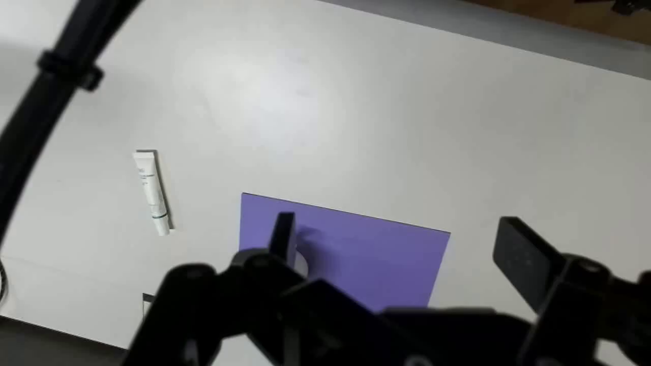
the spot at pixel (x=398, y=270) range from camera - 24 in
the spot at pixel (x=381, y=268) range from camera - 24 in
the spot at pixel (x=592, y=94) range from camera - 18 in
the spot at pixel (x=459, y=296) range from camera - 24 in
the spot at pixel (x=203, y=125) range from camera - 21 in
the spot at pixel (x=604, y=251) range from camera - 22 in
